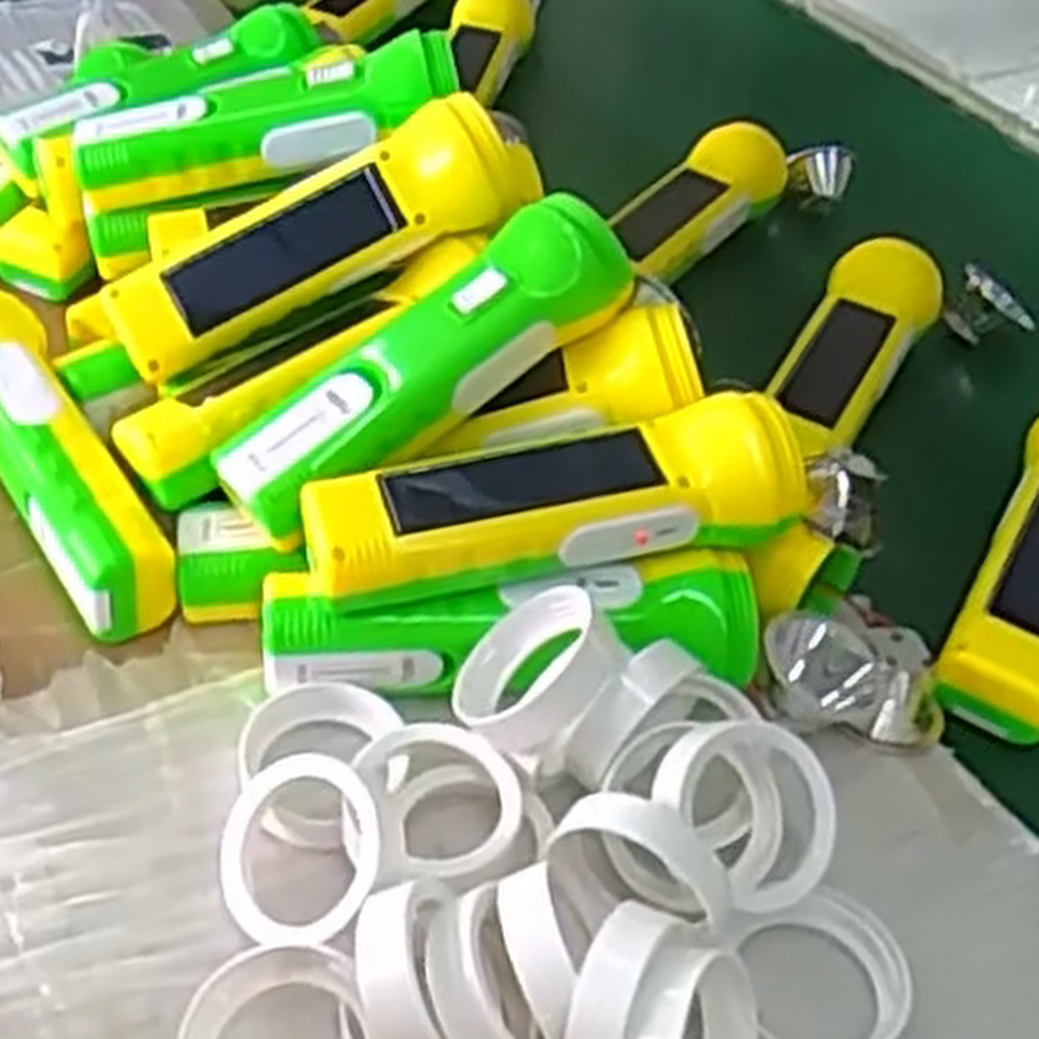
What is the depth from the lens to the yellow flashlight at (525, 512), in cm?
45.3
